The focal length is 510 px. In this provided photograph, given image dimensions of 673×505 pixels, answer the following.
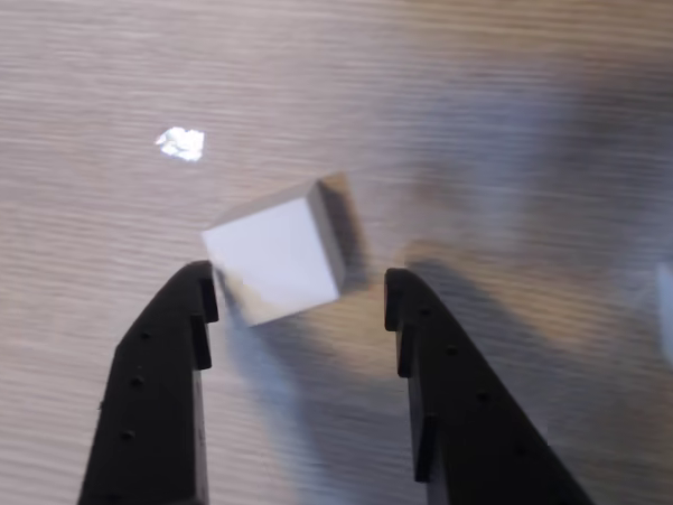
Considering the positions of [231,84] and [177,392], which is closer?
[177,392]

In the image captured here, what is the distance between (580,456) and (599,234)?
77 mm

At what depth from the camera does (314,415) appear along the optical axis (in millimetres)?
153

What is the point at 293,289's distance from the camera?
125 millimetres

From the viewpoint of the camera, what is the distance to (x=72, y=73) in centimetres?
13.7

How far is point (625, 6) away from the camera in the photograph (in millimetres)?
121

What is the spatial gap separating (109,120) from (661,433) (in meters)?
0.216

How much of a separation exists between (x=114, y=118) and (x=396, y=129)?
0.276 ft

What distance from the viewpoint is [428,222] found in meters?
0.141

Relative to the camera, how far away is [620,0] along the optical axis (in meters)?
0.120

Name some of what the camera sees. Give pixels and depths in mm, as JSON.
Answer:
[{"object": "small bright glint", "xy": [179, 145], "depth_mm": 141}]

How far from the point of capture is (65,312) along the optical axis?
5.89 inches

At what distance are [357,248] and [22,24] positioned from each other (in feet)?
0.452

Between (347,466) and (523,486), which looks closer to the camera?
(523,486)

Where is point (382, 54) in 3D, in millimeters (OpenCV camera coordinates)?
(13, -55, 133)

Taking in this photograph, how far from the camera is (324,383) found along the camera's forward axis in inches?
6.01

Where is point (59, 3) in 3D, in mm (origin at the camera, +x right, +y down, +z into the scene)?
(-92, -82, 133)
